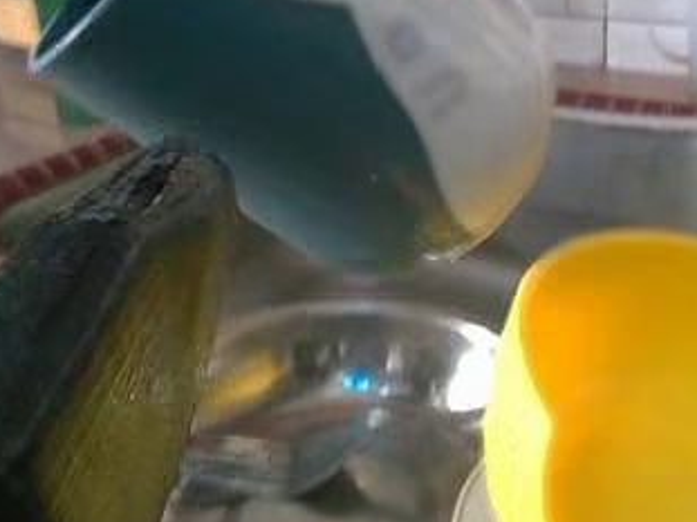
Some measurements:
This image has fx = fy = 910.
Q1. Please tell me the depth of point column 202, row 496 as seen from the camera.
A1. Looks like 0.28 meters.

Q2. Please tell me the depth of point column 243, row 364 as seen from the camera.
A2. Looks like 0.30 meters.

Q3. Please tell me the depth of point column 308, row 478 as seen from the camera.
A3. Looks like 0.28 meters.

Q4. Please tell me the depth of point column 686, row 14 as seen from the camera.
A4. Looks like 0.59 meters.

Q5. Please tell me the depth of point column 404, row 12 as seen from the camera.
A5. Looks like 0.16 meters.

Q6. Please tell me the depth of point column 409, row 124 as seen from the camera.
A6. Looks like 0.17 meters.

